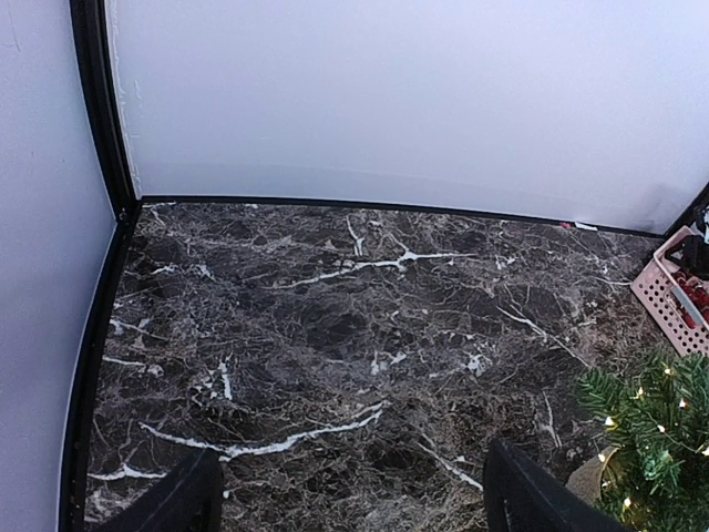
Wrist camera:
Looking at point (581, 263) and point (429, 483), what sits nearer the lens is point (429, 483).
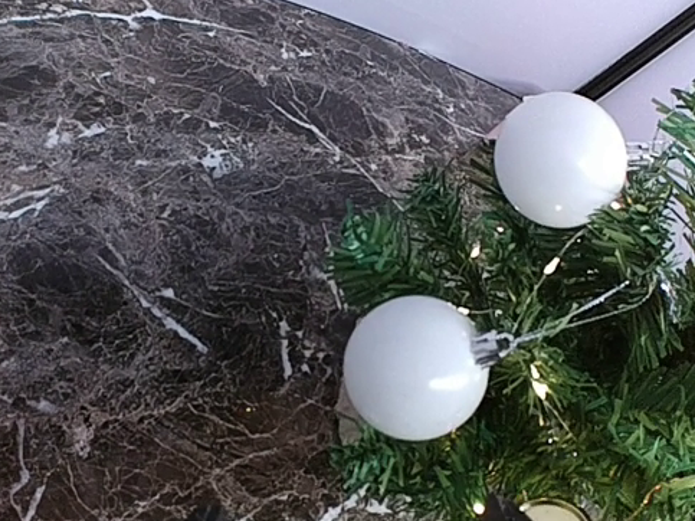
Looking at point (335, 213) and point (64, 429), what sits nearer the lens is point (64, 429).
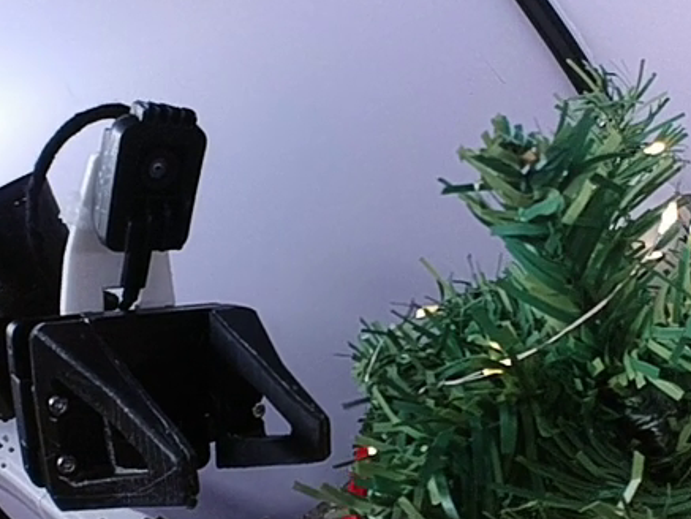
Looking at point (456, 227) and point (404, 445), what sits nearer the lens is point (404, 445).
